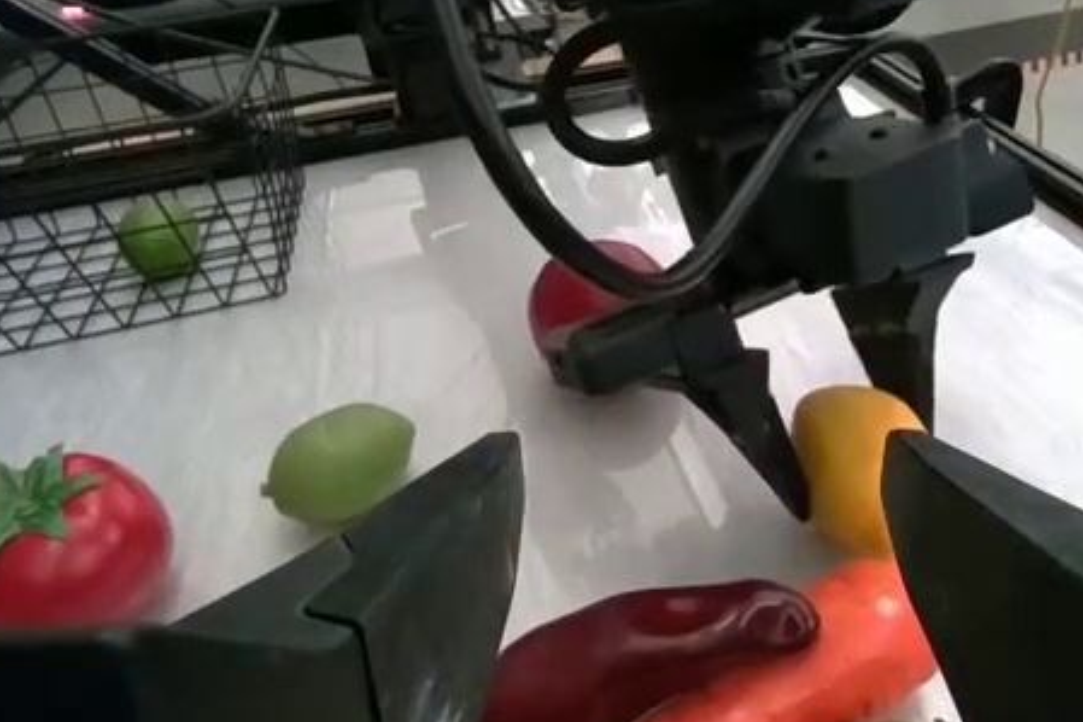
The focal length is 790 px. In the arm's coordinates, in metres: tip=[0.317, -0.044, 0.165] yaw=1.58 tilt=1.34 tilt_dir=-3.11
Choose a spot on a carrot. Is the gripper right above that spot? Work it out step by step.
Carrot: pixel (748, 720)
Where the gripper would land: below the picture
Gap right in the picture ≈ 0.009 m
Gap up in the picture ≈ 0.042 m
Picture right, in the arm's axes = (cos(yaw), sin(yaw)) = (cos(1.58), sin(1.58)) = (-0.009, 1.000)
Picture up, in the arm's axes = (-sin(yaw), cos(yaw)) = (-1.000, -0.009)
Move = gap right × picture right + gap up × picture up = 0.009 × (-0.009, 1.000) + 0.042 × (-1.000, -0.009) = (-0.042, 0.009) m
Target = tip + move = (0.317, -0.044) + (-0.042, 0.009) = (0.275, -0.035) m
Distance to move = √((-0.042)² + 0.009²) = 0.043 m
Lined up (within 0.02 m)? 0.043 ≥ 0.02, so no
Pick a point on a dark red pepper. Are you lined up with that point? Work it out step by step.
Dark red pepper: pixel (592, 670)
Where the gripper would land: below the picture
Gap right in the picture ≈ -0.032 m
Gap up in the picture ≈ 0.047 m
Picture right, in the arm's axes = (cos(yaw), sin(yaw)) = (cos(1.58), sin(1.58)) = (-0.009, 1.000)
Picture up, in the arm's axes = (-sin(yaw), cos(yaw)) = (-1.000, -0.009)
Move = gap right × picture right + gap up × picture up = -0.032 × (-0.009, 1.000) + 0.047 × (-1.000, -0.009) = (-0.047, -0.032) m
Target = tip + move = (0.317, -0.044) + (-0.047, -0.032) = (0.270, -0.076) m
Distance to move = √((-0.047)² + (-0.032)²) = 0.057 m
Lined up (within 0.02 m)? 0.057 ≥ 0.02, so no
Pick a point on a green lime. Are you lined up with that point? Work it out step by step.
Green lime: pixel (341, 460)
Where the gripper would land: below the picture
Gap right in the picture ≈ -0.135 m
Gap up in the picture ≈ 0.146 m
Picture right, in the arm's axes = (cos(yaw), sin(yaw)) = (cos(1.58), sin(1.58)) = (-0.009, 1.000)
Picture up, in the arm's axes = (-sin(yaw), cos(yaw)) = (-1.000, -0.009)
Move = gap right × picture right + gap up × picture up = -0.135 × (-0.009, 1.000) + 0.146 × (-1.000, -0.009) = (-0.145, -0.136) m
Target = tip + move = (0.317, -0.044) + (-0.145, -0.136) = (0.172, -0.180) m
Distance to move = √((-0.145)² + (-0.136)²) = 0.199 m
Lined up (within 0.02 m)? 0.199 ≥ 0.02, so no
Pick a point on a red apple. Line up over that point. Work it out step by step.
Red apple: pixel (570, 303)
Where the gripper would land: below the picture
Gap right in the picture ≈ -0.048 m
Gap up in the picture ≈ 0.221 m
Picture right, in the arm's axes = (cos(yaw), sin(yaw)) = (cos(1.58), sin(1.58)) = (-0.009, 1.000)
Picture up, in the arm's axes = (-sin(yaw), cos(yaw)) = (-1.000, -0.009)
Move = gap right × picture right + gap up × picture up = -0.048 × (-0.009, 1.000) + 0.221 × (-1.000, -0.009) = (-0.221, -0.050) m
Target = tip + move = (0.317, -0.044) + (-0.221, -0.050) = (0.096, -0.094) m
Distance to move = √((-0.221)² + (-0.050)²) = 0.227 m
Lined up already (within 0.02 m)? 0.227 ≥ 0.02, so no
